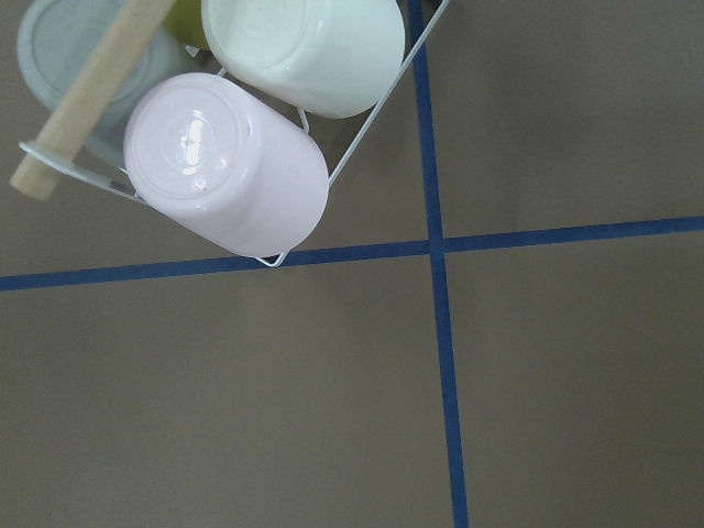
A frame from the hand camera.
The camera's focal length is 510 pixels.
Query: Give me the depth of pixel 611,355.
Result: 346 millimeters
Query: the depth at pixel 514,106?
Result: 352 millimeters
Query: Pixel 52,226 is how far from the camera?
Result: 364 millimeters
Query: Depth reading at pixel 497,430?
Result: 348 millimeters
Query: Distance of pixel 77,314 from the lens?
Result: 362 millimeters
Query: How far from the camera would you say pixel 106,365 is?
Result: 360 millimeters
Query: Looking at this photo, what's the depth of pixel 528,358?
Result: 348 millimeters
Query: how far apart pixel 77,314 and pixel 497,430
Result: 304 millimeters
